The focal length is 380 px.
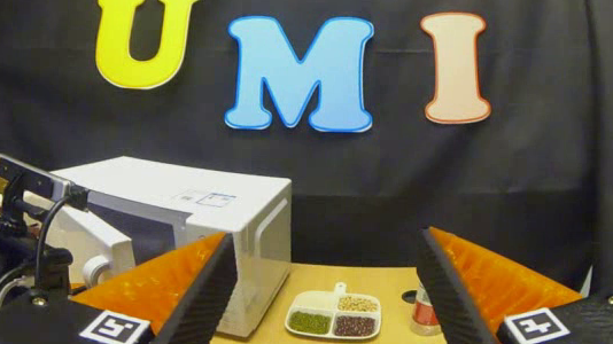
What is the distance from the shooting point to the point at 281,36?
79.9 centimetres

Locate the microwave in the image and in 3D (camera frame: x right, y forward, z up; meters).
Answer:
(211,219), at (-0.123, 0.472, -0.075)

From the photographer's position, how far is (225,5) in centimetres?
79.9

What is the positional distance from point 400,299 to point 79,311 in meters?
0.64

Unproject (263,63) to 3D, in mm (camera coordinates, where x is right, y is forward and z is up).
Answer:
(-103, 817, 283)

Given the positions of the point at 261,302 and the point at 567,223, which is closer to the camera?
the point at 261,302

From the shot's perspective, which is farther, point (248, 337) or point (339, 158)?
point (339, 158)

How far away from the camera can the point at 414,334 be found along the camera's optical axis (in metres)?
0.53

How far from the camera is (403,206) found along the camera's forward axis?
0.85 m

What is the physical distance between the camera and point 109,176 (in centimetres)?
60.3

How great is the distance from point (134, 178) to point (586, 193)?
39.47 inches

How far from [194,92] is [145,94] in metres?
0.14

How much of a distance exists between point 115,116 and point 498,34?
1006mm

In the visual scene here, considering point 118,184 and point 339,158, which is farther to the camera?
point 339,158

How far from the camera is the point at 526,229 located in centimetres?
79.8

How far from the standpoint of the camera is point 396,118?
2.653ft

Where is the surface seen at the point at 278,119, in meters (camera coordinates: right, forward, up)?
(-0.066, 0.844, 0.136)

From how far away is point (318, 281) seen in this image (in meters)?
0.72
